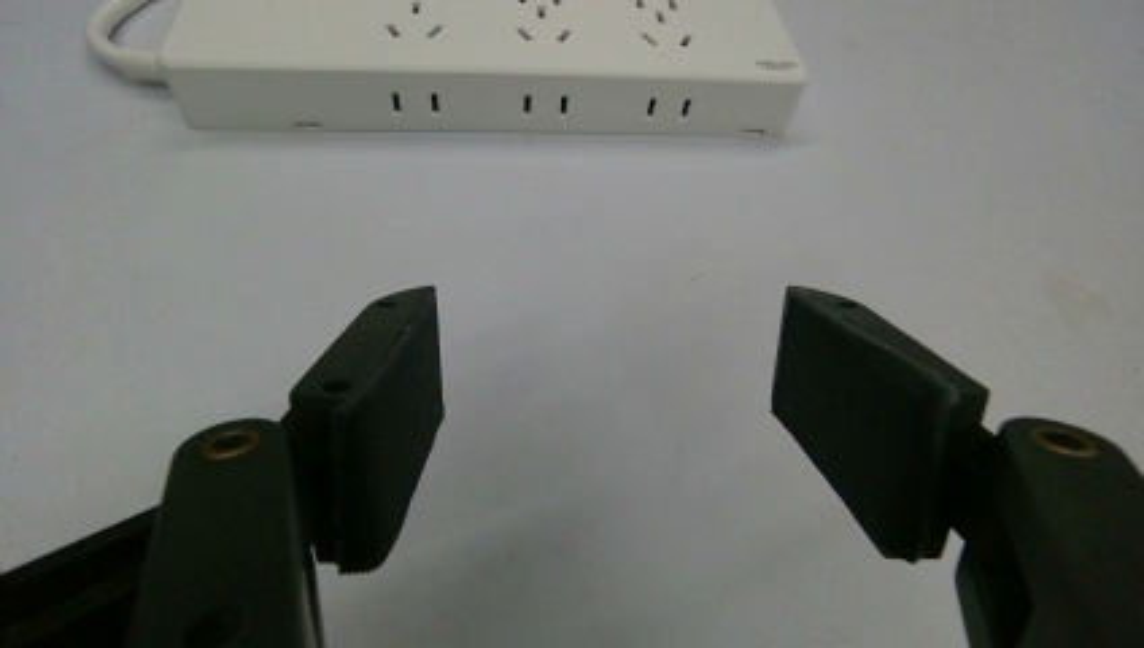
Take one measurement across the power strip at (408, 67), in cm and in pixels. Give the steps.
Real span ~ 20.9 cm
Opposite edges: (160, 67), (802, 67)
Span in pixels = 802 - 160 = 642 px
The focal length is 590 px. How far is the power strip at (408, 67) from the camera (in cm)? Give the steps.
Depth = focal length * real span / span in pixels = 590 * 20.9 / 642 = 19.2 cm
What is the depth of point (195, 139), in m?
0.19
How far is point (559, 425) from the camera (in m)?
0.15
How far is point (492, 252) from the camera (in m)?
0.18
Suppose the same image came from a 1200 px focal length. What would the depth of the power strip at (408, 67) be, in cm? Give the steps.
Depth = focal length * real span / span in pixels = 1200 * 20.9 / 642 = 39.1 cm
